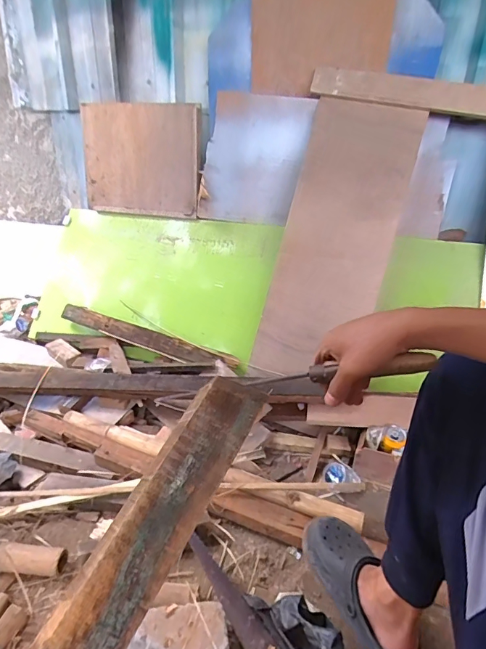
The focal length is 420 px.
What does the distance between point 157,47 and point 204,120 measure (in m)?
0.272

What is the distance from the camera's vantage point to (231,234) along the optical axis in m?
1.498

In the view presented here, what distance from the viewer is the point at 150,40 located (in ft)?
4.418

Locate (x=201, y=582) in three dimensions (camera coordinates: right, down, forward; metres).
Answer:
(-0.085, 0.527, 0.851)

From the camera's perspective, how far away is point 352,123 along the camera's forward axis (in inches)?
47.45

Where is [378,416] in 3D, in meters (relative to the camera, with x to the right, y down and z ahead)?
(0.369, 0.251, 1.137)

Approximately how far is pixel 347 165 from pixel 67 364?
1.128 metres

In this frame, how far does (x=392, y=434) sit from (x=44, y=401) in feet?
3.339

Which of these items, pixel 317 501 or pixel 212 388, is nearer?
pixel 212 388

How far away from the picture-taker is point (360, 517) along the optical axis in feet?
3.006

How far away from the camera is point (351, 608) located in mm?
668

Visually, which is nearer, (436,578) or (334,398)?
(334,398)

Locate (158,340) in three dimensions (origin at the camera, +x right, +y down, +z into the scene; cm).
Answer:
(-29.0, 5.3, 142.9)

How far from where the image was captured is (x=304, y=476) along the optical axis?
1.133m

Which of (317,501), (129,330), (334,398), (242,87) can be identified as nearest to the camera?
(334,398)

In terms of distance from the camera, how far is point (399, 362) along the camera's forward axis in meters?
0.451

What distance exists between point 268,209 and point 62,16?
3.093 feet

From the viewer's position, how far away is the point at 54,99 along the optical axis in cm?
159.0

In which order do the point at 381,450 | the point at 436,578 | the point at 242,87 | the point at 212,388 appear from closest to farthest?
1. the point at 212,388
2. the point at 436,578
3. the point at 381,450
4. the point at 242,87

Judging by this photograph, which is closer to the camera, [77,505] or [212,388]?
[212,388]

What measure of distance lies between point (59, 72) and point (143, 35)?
14.83 inches

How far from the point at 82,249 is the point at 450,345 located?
156.4cm

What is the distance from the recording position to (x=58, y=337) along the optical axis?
1558 millimetres
